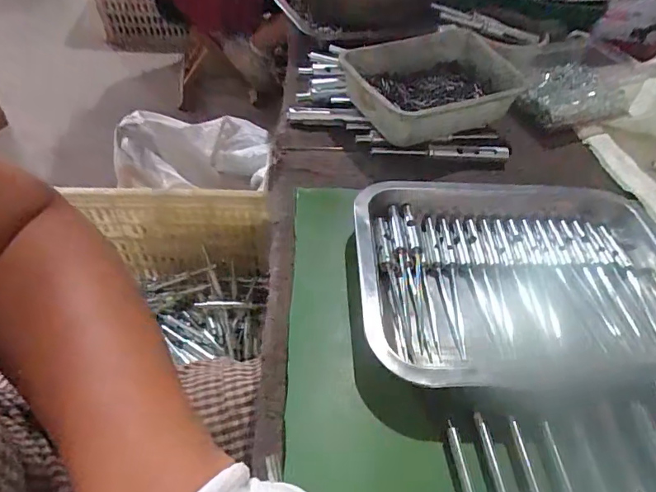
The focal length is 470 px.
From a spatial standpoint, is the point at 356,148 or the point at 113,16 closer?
the point at 356,148

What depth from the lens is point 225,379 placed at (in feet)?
1.42

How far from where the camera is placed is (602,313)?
1.196ft

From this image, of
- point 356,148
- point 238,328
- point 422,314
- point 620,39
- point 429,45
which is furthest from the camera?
point 238,328

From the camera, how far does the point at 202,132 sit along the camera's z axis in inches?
43.24

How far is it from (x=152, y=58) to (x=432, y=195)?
181.6 centimetres

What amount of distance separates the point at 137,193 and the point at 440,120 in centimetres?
61.3

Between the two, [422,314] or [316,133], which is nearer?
[422,314]

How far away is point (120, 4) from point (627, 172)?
79.25 inches

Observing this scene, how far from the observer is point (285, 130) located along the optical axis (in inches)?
19.78

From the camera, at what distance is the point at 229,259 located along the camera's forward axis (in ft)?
3.20

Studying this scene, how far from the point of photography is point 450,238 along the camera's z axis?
388 millimetres

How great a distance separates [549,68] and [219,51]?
1112 mm

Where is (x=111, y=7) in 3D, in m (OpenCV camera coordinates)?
(-0.855, -0.951, 1.954)

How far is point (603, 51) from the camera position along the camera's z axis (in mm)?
620

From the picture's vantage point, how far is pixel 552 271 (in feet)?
1.24

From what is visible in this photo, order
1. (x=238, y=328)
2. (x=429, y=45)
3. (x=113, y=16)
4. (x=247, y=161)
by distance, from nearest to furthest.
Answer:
(x=429, y=45) → (x=238, y=328) → (x=247, y=161) → (x=113, y=16)

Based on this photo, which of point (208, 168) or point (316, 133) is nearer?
point (316, 133)

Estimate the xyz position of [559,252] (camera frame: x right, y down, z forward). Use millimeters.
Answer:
(198, 5, 386)

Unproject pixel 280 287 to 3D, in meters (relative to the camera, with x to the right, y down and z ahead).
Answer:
(-0.036, 0.032, 0.363)

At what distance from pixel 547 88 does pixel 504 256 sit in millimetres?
319

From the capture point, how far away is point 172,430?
0.720ft

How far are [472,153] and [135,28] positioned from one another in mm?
1912
